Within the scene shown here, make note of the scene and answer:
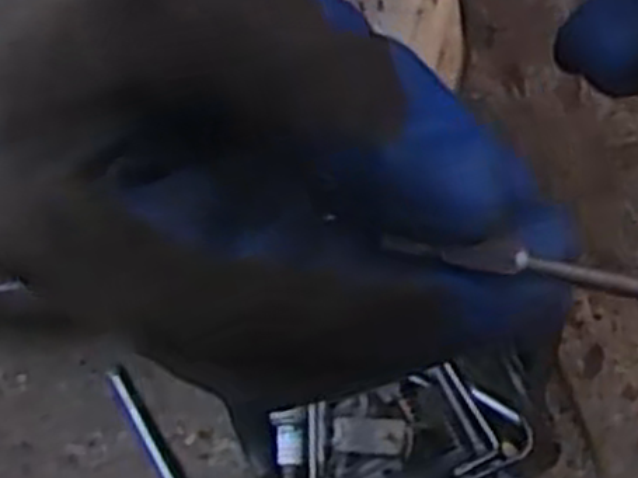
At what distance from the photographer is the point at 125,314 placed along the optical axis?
0.196m

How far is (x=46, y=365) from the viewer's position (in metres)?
0.491

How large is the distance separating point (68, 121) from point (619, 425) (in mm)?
293

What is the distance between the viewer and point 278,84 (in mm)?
191

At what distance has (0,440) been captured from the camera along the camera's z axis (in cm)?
48.1

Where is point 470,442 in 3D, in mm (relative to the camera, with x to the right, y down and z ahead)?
(53, 71, 380)

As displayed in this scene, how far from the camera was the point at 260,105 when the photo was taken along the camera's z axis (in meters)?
0.191

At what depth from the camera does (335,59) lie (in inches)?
7.43

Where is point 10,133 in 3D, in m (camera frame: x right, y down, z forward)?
(-0.052, -0.018, 0.207)

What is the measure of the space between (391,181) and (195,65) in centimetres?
3.8

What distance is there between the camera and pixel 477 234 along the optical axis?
0.186m

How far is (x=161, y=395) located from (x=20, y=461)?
6.4cm

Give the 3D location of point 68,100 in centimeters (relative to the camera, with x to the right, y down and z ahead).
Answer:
(-4.1, -2.3, 20.1)

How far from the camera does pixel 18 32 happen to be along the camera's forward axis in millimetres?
209

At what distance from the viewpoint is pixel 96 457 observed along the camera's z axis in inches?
18.63
